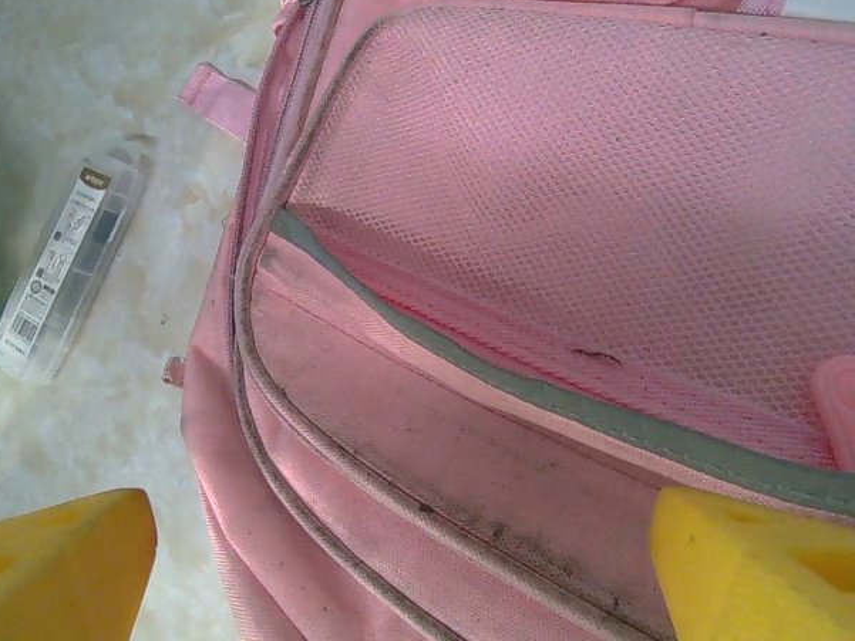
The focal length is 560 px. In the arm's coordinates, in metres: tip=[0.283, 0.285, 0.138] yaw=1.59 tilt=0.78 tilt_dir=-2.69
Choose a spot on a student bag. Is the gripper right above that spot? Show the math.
Student bag: at (414, 429)
Spot straight below the gripper: (478, 493)
Gap right in the picture: about -0.018 m
Gap up in the picture: about 0.016 m
Picture right, in the arm's axes = (cos(yaw), sin(yaw)) = (cos(1.59), sin(1.59)) = (-0.019, 1.000)
Picture up, in the arm's axes = (-sin(yaw), cos(yaw)) = (-1.000, -0.019)
Move = gap right * picture right + gap up * picture up = -0.018 * (-0.019, 1.000) + 0.016 * (-1.000, -0.019) = (-0.016, -0.018) m
New position = tip + move = (0.283, 0.285) + (-0.016, -0.018) = (0.267, 0.267) m
Length of the move = sqrt((-0.016)^2 + (-0.018)^2) = 0.024 m
Lined up (within 0.02 m)? 0.024 >= 0.02, so no
